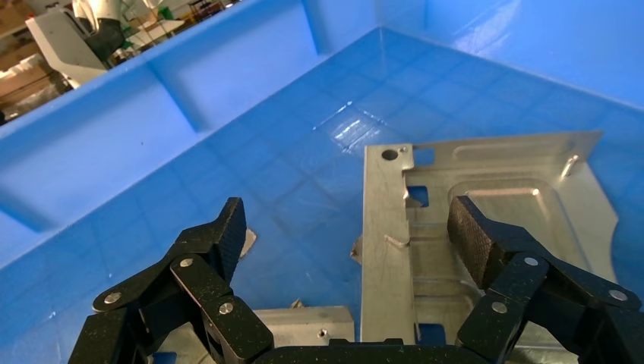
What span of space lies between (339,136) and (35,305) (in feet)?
0.694

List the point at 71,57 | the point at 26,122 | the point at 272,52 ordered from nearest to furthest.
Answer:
the point at 26,122 < the point at 272,52 < the point at 71,57

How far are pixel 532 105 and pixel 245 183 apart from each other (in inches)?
7.32

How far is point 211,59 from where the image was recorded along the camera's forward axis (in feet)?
0.753

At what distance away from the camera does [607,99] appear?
0.189m

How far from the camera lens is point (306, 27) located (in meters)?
0.256

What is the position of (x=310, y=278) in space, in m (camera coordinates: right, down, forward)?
(-0.006, 0.047, 0.167)

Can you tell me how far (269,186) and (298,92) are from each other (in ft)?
0.305

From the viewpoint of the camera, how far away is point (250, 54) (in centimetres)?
24.3

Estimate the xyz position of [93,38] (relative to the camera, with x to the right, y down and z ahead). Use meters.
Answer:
(-1.491, -0.964, 2.131)

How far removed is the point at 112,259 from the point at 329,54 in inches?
8.78

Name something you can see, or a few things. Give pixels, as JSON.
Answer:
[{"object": "metal plate", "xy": [524, 205]}]

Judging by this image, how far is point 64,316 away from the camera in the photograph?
185 mm

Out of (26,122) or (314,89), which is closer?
(26,122)

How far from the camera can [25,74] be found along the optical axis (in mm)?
4474

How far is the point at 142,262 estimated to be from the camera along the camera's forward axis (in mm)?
196

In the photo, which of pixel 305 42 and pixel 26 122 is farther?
pixel 305 42

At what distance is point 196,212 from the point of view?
212 millimetres
